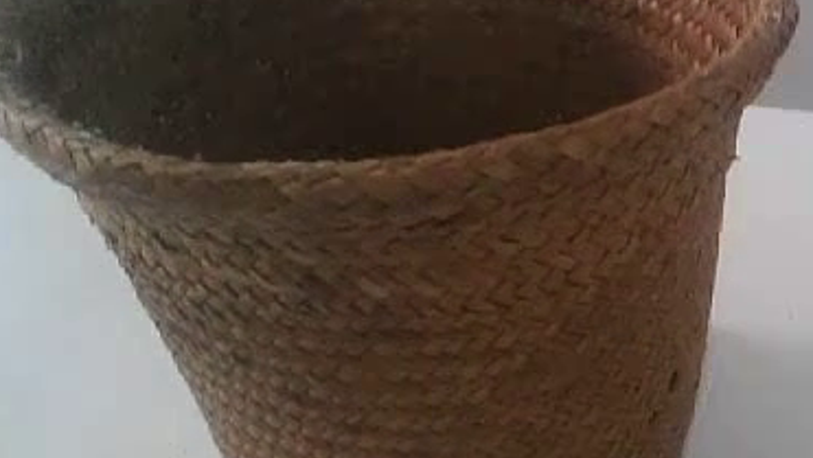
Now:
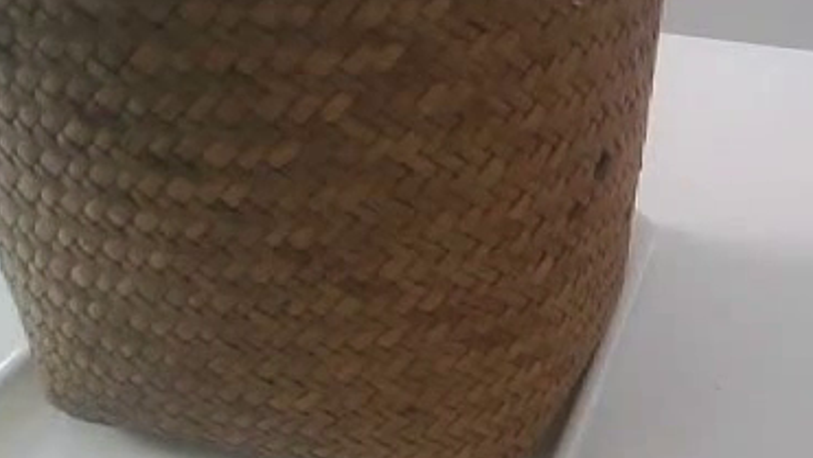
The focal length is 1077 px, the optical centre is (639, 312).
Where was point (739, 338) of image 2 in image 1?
[791, 448]
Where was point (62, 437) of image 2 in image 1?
out of view
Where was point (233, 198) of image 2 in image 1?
[405, 448]
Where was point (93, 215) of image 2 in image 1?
[302, 453]
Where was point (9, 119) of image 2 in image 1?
[244, 396]
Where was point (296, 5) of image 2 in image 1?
[452, 344]
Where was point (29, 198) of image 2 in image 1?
[255, 437]
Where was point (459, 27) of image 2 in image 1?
[565, 338]
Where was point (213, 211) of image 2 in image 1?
[390, 455]
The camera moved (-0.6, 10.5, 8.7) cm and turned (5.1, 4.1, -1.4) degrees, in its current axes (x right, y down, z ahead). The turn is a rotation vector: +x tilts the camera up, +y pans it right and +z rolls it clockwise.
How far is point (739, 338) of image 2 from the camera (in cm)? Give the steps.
In image 1: (791, 448)
Lens distortion: small
With the camera's turn undone = (791, 448) rotated by (-5.1, -4.1, 1.4) degrees = (710, 548)
Parallax in y = 548 - 338 = 210 px
Pixels from centre = 548 - 312 = 236 px
Depth = (focal length * move down - pixels from centre * move ahead) / parallax = (1077 * 10.5 - 236 * 8.7) / 210 = (11308.5 - 2053.2) / 210 = 9255.3 / 210 = 44.1 cm
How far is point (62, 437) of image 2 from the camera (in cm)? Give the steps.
In image 1: out of view, so can't triangulate
Depth: about 36.4 cm
